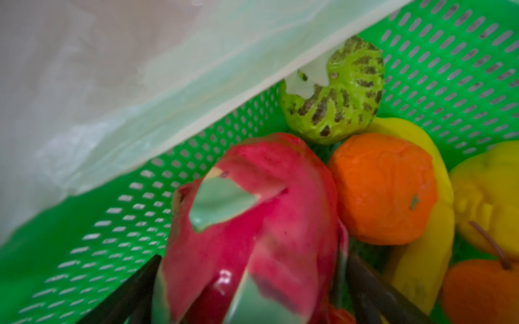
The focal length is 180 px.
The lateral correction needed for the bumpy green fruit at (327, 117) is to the right.
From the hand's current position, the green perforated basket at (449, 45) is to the right.
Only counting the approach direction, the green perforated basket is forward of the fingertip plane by 6.8 cm.
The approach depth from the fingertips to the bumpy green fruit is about 6.0 cm.
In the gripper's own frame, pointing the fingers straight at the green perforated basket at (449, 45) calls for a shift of 12.3 cm to the right and 9.7 cm up.
